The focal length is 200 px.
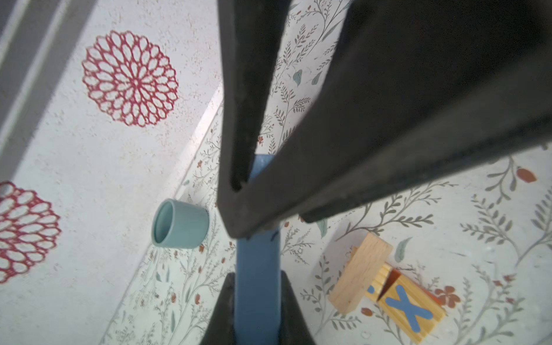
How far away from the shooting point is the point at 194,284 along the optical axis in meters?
0.336

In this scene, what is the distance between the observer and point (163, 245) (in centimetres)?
30.2

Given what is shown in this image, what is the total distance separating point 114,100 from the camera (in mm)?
371

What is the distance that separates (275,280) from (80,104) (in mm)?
483

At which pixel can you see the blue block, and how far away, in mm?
(257, 260), 69 mm

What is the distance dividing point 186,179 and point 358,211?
392 mm

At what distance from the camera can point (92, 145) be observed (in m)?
0.370

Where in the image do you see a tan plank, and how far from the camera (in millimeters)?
(361,276), 149 millimeters

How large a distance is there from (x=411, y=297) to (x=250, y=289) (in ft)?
0.478

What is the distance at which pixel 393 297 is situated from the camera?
160mm

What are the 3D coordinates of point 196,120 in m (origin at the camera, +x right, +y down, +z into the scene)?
(-0.209, -0.127, 0.494)

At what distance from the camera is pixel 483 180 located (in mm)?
175

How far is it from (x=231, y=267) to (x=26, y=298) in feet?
1.596

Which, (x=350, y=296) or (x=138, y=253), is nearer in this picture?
(x=350, y=296)

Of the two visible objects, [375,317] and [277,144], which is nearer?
[375,317]

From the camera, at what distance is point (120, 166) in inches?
16.34

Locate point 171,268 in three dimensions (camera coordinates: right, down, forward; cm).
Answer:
(-21.6, 18.5, 39.0)

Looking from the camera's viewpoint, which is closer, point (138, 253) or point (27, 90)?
point (27, 90)

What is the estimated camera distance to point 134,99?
0.392 metres
